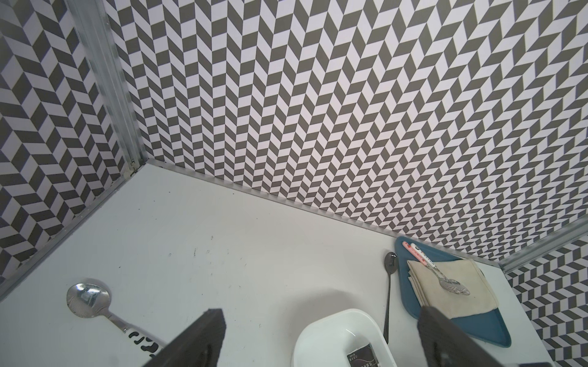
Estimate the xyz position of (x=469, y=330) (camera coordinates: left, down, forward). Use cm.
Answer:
(-39.5, 31.5, 49.9)

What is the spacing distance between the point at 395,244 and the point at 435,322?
58.5 centimetres

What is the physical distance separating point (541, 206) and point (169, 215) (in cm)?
93.5

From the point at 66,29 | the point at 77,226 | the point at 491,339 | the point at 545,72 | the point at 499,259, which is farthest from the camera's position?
the point at 499,259

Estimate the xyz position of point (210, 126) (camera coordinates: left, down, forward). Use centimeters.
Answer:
(21.7, -14.0, 45.8)

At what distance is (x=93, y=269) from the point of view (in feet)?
1.136

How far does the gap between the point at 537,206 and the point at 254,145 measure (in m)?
0.758

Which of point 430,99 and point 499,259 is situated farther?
point 499,259

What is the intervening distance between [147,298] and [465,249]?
2.859ft

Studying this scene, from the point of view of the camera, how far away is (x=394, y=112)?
0.416m

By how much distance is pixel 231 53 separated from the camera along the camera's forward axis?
1.195 ft

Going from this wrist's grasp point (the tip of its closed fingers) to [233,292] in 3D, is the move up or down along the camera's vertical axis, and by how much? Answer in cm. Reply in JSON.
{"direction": "down", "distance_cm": 12.9}

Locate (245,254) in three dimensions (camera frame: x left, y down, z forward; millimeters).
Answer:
(136, 126, 446)

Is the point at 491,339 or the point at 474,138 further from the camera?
the point at 491,339

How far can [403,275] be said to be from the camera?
53.7 centimetres

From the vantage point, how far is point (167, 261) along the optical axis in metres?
0.388

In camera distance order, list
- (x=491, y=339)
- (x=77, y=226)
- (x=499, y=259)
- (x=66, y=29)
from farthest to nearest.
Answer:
(x=499, y=259)
(x=491, y=339)
(x=77, y=226)
(x=66, y=29)

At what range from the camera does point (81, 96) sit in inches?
14.19

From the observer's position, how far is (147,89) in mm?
416

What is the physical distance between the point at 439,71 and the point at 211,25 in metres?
0.401

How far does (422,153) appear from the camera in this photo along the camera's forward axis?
0.472 meters

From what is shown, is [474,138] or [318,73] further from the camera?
[474,138]

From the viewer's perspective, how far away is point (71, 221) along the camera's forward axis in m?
0.392

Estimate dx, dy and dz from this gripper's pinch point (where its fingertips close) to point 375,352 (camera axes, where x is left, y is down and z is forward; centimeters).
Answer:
(-12.2, 21.8, 27.2)

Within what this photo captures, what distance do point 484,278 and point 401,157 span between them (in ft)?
1.416

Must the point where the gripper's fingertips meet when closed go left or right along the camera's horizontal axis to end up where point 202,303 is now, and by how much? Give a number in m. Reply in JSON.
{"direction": "left", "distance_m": 0.188}

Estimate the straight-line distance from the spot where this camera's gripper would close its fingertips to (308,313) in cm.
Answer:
36.2
